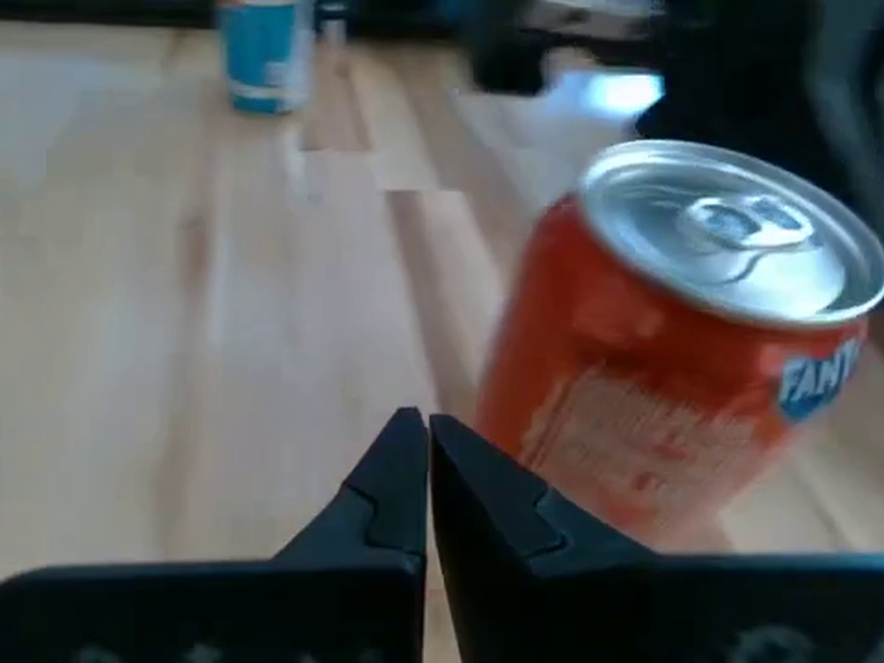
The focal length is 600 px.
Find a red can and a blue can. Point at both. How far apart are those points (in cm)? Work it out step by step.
Red can: pixel (704, 275), depth ~ 11.1 cm
Blue can: pixel (273, 34), depth ~ 32.9 cm
Gap in the image plane ~ 19.6 cm
Depth gap = 32.9 - 11.1 = 21.8 cm
Total distance = sqrt(gap in the image plane**2 + depth gap**2) = sqrt(19.6**2 + 21.8**2) = 29.3 cm
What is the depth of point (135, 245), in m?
0.27
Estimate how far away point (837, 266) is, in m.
0.12
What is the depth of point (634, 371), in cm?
11.8
